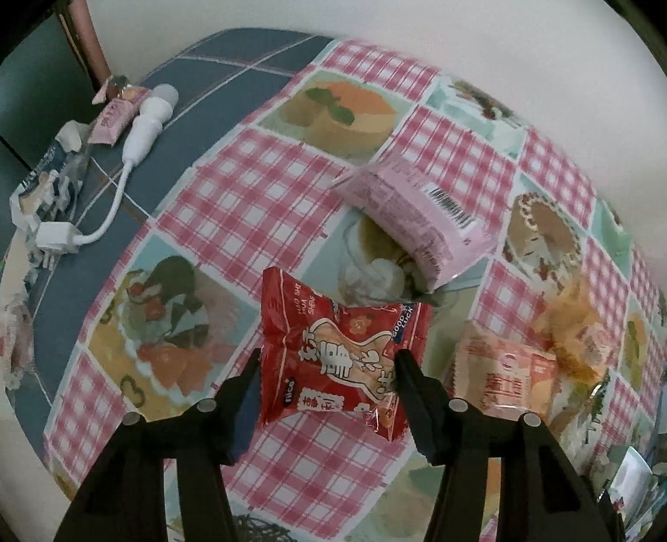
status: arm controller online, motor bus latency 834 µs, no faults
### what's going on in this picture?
a black two-fingered gripper is positioned around a red snack packet on a table with a pink checked, food-patterned cover, with other wrapped packets and a white cable nearby.

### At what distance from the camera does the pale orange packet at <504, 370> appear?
12.4 cm.

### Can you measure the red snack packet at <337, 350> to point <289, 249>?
9.9 cm.

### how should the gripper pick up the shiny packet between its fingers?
gently, without crushing it

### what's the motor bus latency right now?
834 µs

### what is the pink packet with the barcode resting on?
it's lying on the checked table covering.

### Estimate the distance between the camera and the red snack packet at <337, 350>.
9.7 cm.

